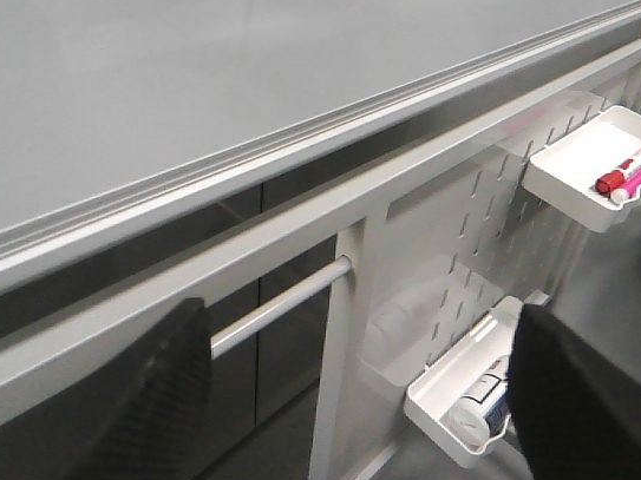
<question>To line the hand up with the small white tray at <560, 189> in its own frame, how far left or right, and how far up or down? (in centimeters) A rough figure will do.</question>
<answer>18 right, then 12 down</answer>
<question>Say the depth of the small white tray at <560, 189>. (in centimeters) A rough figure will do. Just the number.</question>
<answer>52</answer>
